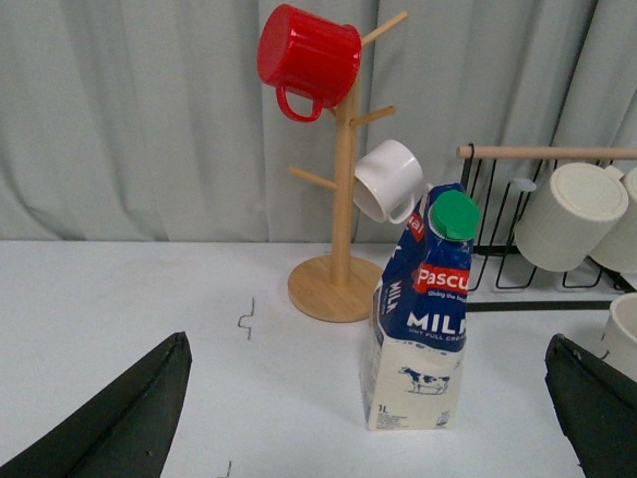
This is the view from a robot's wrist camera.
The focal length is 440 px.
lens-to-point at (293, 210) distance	23.4 inches
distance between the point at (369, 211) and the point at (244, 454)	11.5 inches
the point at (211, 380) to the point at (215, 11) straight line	14.8 inches
